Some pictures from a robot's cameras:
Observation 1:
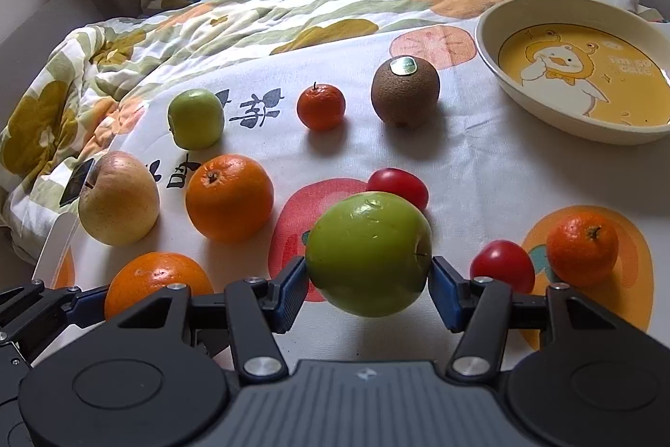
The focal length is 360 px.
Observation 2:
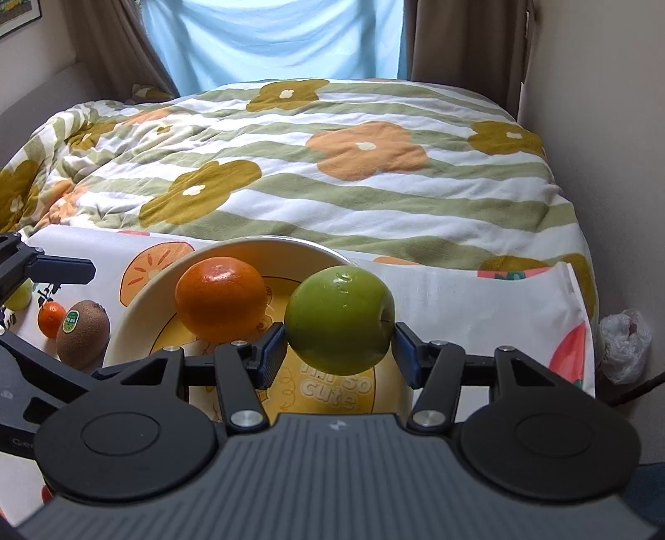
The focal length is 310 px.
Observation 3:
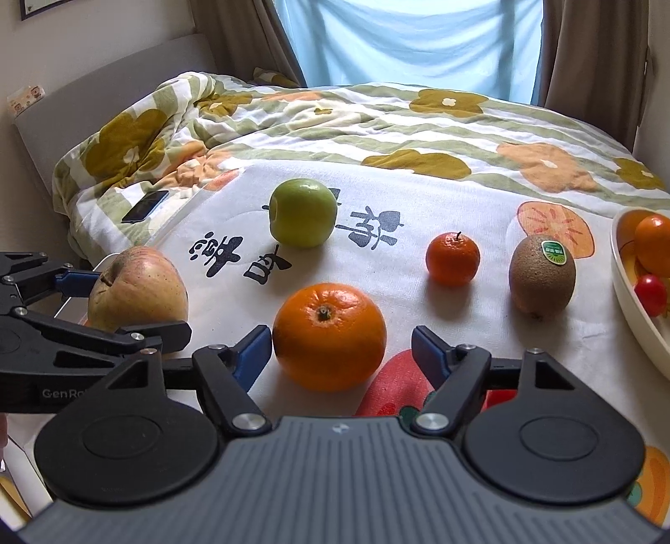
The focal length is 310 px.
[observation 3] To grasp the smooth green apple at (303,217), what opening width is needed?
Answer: 5.1 cm
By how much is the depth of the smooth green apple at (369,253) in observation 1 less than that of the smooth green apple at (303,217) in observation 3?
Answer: 10.2 cm
